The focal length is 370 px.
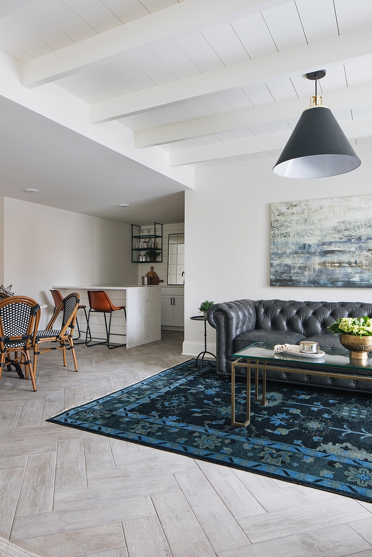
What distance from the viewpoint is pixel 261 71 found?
2742mm

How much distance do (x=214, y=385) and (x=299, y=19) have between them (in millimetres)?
3153

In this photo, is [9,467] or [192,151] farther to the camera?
[192,151]

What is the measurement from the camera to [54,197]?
610 cm

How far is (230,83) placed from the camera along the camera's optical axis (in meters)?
2.84

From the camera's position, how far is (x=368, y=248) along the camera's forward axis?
431 cm

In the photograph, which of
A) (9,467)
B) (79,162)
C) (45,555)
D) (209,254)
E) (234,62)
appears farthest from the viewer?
(209,254)

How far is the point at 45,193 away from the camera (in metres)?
5.79

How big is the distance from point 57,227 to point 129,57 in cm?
485

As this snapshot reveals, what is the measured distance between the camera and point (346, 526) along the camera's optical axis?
1617mm

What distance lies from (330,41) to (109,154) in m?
2.34

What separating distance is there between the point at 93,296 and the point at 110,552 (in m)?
4.56

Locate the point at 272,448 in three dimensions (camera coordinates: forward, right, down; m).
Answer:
(2.36, 0.56, 1.10)

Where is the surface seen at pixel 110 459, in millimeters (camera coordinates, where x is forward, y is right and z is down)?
(2227, -458, 1107)

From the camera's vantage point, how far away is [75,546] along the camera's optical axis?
1510 millimetres

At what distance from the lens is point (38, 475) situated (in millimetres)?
2059

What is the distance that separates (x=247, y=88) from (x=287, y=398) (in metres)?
2.80

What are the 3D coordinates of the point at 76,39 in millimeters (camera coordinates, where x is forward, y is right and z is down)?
(2494, -748, -1636)

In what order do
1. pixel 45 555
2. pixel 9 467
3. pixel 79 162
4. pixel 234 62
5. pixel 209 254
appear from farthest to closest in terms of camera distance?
pixel 209 254 > pixel 79 162 > pixel 234 62 > pixel 9 467 > pixel 45 555

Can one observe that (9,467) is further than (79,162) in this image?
No

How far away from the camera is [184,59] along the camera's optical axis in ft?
9.02

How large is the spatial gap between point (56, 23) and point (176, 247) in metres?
6.43

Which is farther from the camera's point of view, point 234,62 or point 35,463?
point 234,62
